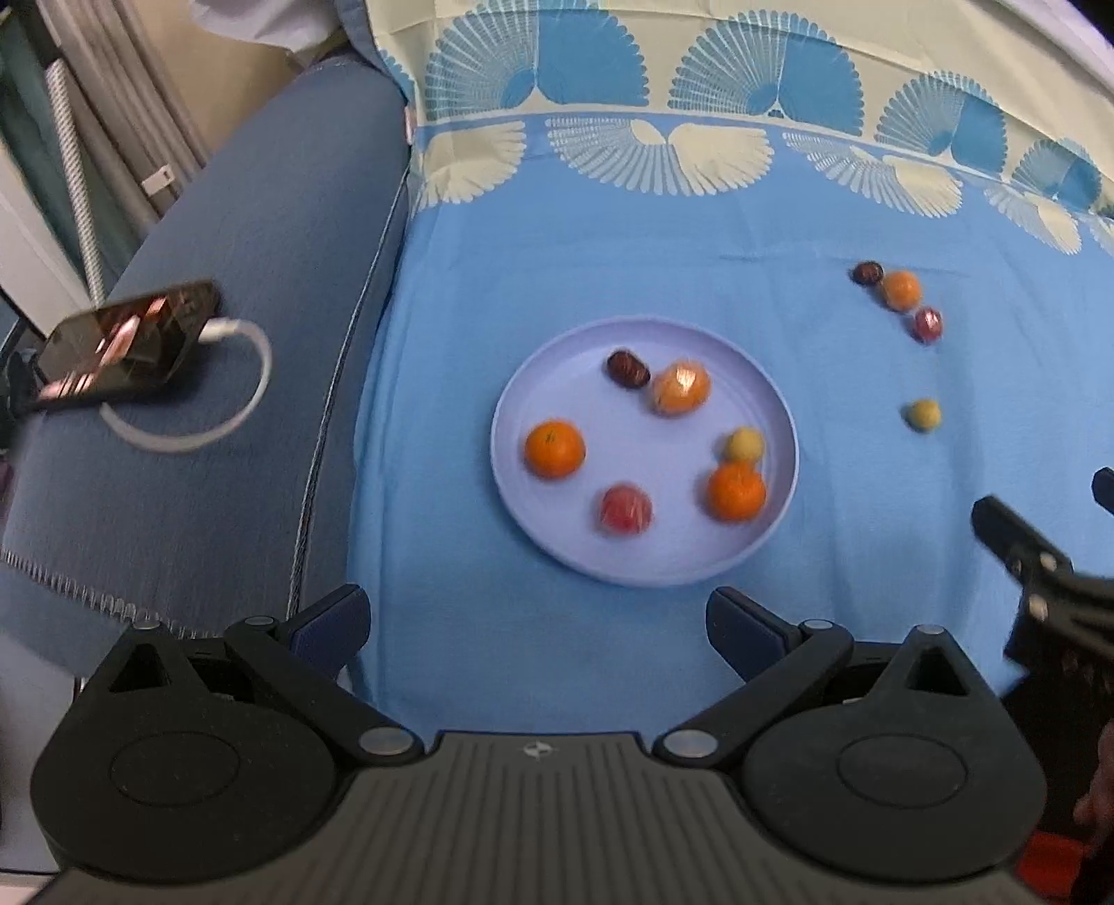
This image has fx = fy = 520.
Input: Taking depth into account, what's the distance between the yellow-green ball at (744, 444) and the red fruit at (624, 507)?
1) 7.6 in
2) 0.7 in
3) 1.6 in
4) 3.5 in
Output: 4)
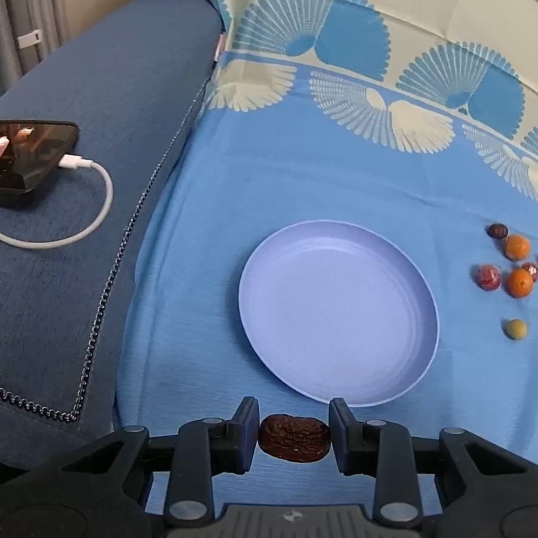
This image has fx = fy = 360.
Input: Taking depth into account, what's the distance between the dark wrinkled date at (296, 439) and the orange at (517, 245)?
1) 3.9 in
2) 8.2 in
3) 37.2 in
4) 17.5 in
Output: 4)
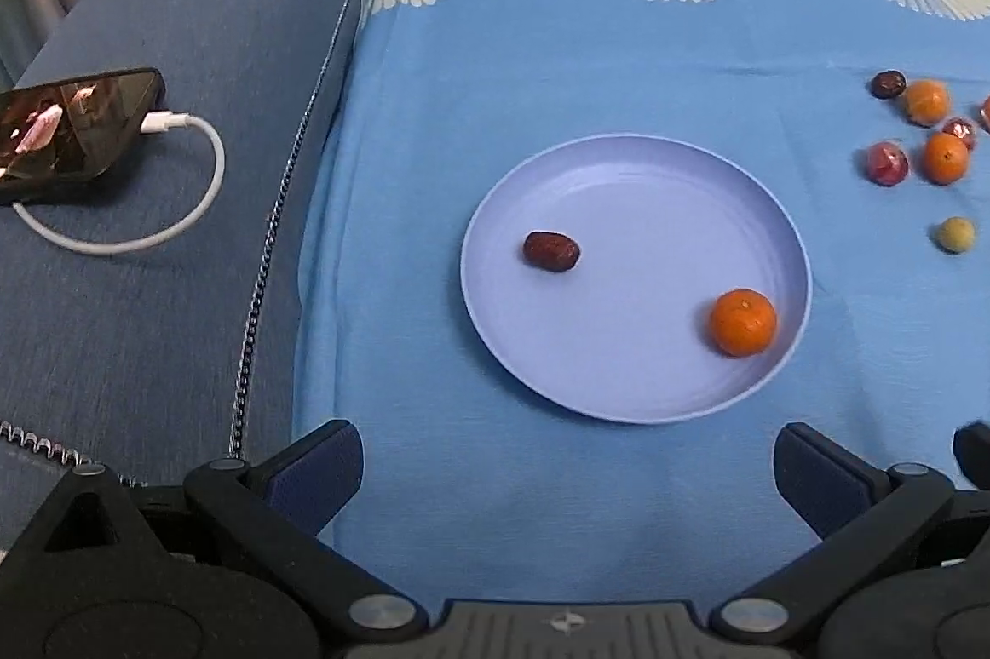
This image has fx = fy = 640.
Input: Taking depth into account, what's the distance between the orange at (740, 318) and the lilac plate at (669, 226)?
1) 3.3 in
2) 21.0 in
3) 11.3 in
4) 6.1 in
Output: 1)
